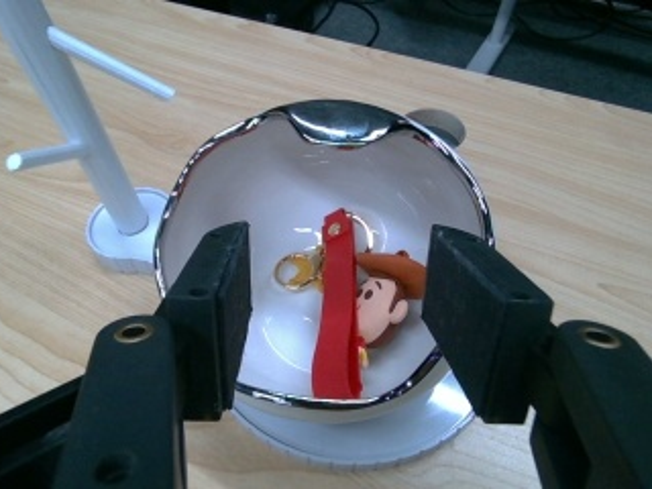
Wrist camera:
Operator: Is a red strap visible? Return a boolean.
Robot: true
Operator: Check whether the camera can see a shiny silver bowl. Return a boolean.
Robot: true
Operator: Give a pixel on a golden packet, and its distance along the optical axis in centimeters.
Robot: not found
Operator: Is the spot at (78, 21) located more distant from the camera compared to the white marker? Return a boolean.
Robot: no white marker visible
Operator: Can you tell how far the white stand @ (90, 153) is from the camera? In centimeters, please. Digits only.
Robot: 21.4
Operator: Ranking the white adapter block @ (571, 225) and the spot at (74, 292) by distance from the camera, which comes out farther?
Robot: no white adapter block in this image
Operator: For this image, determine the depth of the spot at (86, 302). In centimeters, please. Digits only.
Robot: 25.4
